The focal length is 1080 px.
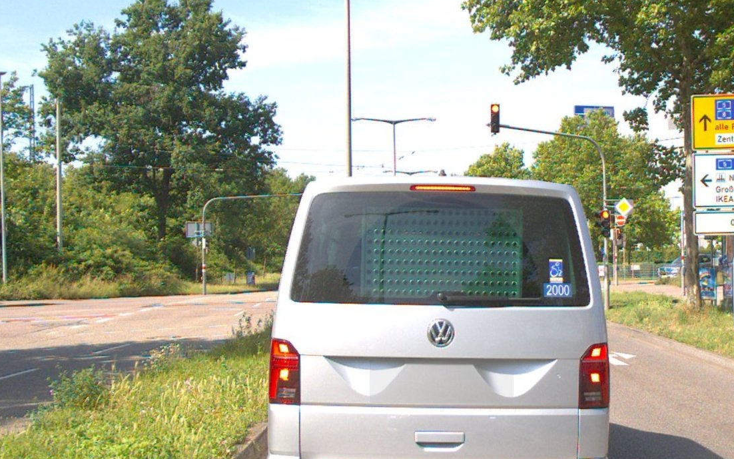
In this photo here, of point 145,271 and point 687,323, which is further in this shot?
point 145,271

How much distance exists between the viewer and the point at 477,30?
25168 mm

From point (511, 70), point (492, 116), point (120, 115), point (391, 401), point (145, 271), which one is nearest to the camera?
point (391, 401)

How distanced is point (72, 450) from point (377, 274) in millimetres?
3023

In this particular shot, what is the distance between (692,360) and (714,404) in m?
5.92

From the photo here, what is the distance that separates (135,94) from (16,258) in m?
26.0

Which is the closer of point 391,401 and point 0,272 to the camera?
point 391,401

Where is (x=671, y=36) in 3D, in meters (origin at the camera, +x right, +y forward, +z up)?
(7.37, 25.67, 4.47)

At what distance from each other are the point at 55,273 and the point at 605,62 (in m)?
33.4

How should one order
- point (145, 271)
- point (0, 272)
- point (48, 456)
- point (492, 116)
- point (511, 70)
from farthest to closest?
1. point (145, 271)
2. point (0, 272)
3. point (492, 116)
4. point (511, 70)
5. point (48, 456)

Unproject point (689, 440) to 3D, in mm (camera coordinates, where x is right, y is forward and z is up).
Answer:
(2869, 9332, -1791)

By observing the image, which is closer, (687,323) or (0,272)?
(687,323)

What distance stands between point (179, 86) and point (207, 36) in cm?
400

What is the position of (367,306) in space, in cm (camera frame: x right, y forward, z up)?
(1, 539, -37)

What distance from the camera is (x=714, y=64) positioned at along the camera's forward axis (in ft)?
84.1

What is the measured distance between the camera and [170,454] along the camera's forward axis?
7044 millimetres

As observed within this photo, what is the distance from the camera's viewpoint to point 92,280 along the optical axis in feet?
186

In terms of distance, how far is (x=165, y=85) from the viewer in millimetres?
80302

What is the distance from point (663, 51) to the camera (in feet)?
85.7

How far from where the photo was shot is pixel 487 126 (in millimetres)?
31739

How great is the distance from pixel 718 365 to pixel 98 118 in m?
64.6

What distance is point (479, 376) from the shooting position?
17.6 feet

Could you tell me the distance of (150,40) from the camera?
79.0 m
